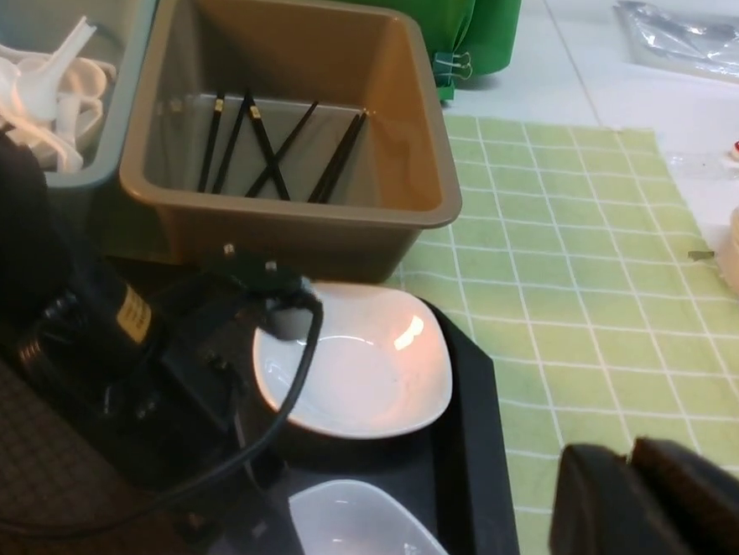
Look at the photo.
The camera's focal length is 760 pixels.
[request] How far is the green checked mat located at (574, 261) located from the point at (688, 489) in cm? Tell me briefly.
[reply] roughly 56.8 centimetres
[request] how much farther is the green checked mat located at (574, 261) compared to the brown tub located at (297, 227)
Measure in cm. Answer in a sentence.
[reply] My estimate is 15.2 centimetres.
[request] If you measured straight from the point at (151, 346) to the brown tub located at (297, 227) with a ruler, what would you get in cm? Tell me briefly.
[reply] Best guess: 20.8 centimetres.
